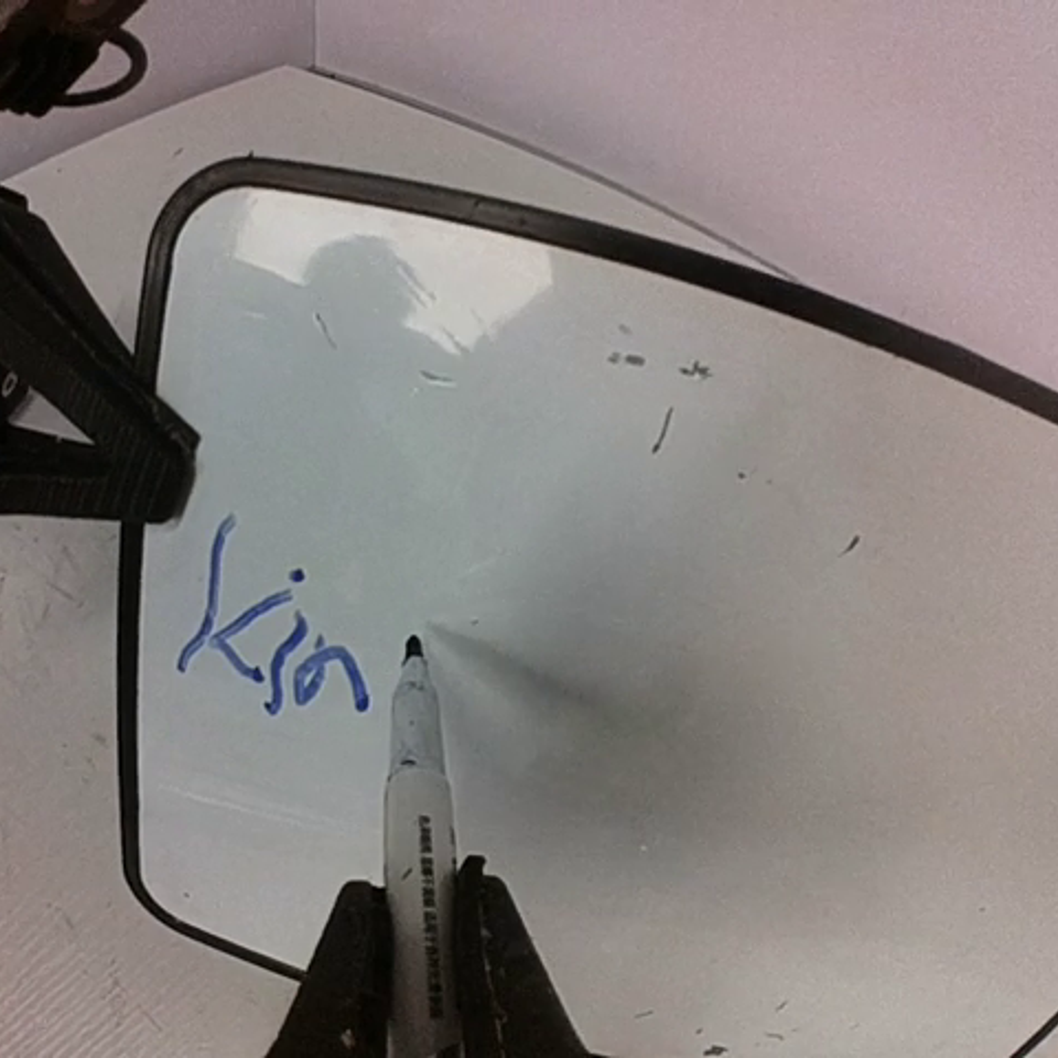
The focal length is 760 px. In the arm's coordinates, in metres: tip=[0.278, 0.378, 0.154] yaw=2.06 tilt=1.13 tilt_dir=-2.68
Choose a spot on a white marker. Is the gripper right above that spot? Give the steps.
White marker: pixel (415, 816)
Going straight down, the gripper lands at: (434, 915)
Error right in the image ≈ -0.002 m
Error up in the image ≈ 0.013 m
Image right, in the arm's axes = (cos(yaw), sin(yaw)) = (cos(2.06), sin(2.06)) = (-0.470, 0.883)
Image up, in the arm's axes = (-sin(yaw), cos(yaw)) = (-0.883, -0.470)
Move = error right × image right + error up × image up = -0.002 × (-0.470, 0.883) + 0.013 × (-0.883, -0.470) = (-0.011, -0.008) m
Target = tip + move = (0.278, 0.378) + (-0.011, -0.008) = (0.267, 0.370) m
Distance to move = √((-0.011)² + (-0.008)²) = 0.014 m
Lined up (within 0.02 m)? 0.014 < 0.02, so yes
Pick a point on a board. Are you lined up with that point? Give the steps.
Board: pixel (699, 530)
Going straight down, the gripper lands at: (434, 915)
Error right in the image ≈ 0.047 m
Error up in the image ≈ 0.060 m
Image right, in the arm's axes = (cos(yaw), sin(yaw)) = (cos(2.06), sin(2.06)) = (-0.470, 0.883)
Image up, in the arm's axes = (-sin(yaw), cos(yaw)) = (-0.883, -0.470)
Move = error right × image right + error up × image up = 0.047 × (-0.470, 0.883) + 0.060 × (-0.883, -0.470) = (-0.075, 0.013) m
Target = tip + move = (0.278, 0.378) + (-0.075, 0.013) = (0.203, 0.391) m
Distance to move = √((-0.075)² + 0.013²) = 0.076 m
Lined up (within 0.02 m)? 0.076 ≥ 0.02, so no
